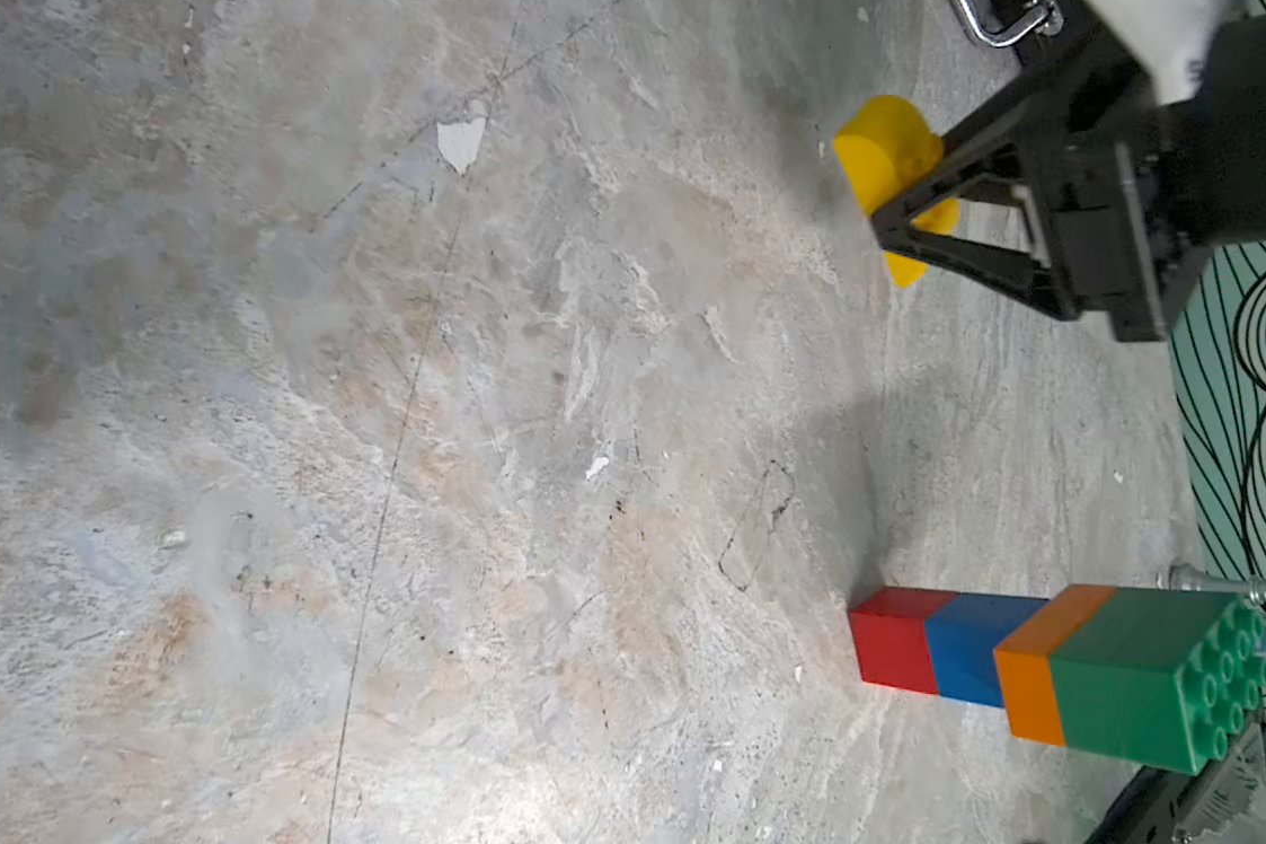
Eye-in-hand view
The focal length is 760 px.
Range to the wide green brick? About 23.6 cm
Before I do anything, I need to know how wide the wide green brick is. About 6.8 cm
